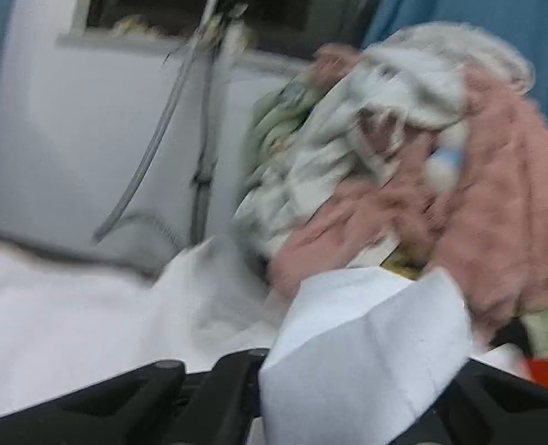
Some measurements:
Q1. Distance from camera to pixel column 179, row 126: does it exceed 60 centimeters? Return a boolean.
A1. True

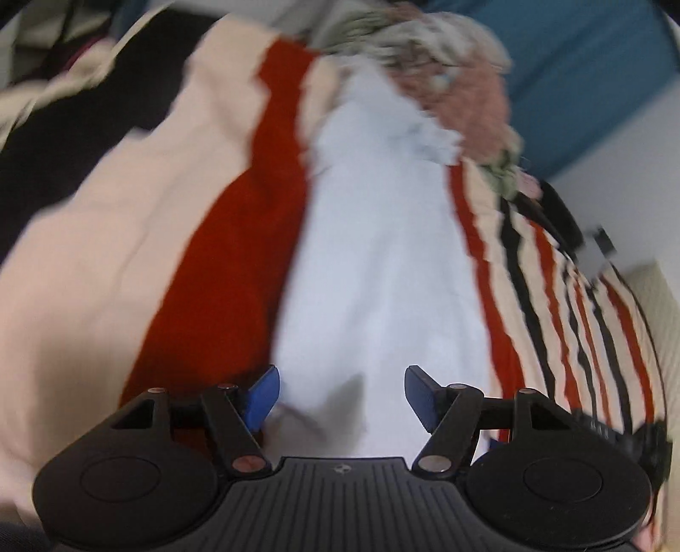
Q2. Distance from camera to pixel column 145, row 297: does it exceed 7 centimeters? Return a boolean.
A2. True

